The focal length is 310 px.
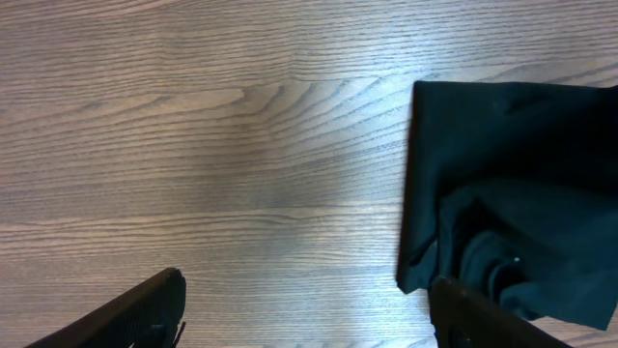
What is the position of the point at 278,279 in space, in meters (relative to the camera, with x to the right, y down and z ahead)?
(-0.034, 0.114, 0.340)

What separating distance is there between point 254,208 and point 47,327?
292 millimetres

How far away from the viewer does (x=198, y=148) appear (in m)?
0.317

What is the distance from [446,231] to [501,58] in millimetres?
170

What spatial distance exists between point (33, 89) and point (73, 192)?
0.362ft

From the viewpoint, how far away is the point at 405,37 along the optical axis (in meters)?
0.288

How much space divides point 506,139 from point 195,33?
0.313m

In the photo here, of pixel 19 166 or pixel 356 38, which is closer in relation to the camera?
pixel 356 38

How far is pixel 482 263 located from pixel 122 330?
32.1cm

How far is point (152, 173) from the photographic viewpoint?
12.75 inches

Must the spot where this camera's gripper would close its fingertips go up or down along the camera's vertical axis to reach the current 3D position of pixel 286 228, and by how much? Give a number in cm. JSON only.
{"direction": "down", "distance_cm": 2.3}

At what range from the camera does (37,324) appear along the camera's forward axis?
366 mm

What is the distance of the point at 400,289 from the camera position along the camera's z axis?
0.335 meters

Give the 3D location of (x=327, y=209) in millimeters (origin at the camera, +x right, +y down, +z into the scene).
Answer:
(18, 35, 323)

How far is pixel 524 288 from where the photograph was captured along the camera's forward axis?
30.4 cm

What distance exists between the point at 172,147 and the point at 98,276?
6.93 inches

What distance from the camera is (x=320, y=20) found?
0.289 meters

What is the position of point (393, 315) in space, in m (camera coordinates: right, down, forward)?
(0.091, 0.154, 0.342)

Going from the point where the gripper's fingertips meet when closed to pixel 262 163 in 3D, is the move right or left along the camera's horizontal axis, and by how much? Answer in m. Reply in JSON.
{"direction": "left", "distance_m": 0.047}

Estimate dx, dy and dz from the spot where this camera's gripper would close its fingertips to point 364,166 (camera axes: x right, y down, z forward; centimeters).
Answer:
(5.5, -4.2, 21.7)

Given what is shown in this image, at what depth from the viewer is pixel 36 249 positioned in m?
0.347

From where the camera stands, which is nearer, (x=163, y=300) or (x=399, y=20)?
(x=163, y=300)

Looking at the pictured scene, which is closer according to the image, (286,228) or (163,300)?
(163,300)

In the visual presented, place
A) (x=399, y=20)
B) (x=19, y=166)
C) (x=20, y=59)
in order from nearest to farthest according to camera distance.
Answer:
1. (x=399, y=20)
2. (x=20, y=59)
3. (x=19, y=166)

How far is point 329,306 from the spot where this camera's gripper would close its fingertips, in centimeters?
27.3

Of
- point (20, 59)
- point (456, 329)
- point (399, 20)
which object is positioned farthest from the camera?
point (20, 59)

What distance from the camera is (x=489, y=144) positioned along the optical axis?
0.300m
